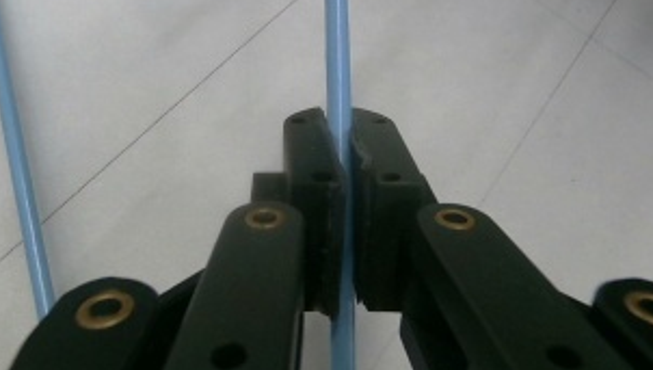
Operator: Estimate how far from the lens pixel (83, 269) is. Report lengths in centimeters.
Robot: 11.6
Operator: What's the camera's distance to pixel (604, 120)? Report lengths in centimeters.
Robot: 17.0
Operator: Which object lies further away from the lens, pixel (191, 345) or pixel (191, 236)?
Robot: pixel (191, 236)
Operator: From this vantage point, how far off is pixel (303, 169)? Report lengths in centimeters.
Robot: 9.1
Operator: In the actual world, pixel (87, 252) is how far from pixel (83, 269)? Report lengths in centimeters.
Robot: 0.5
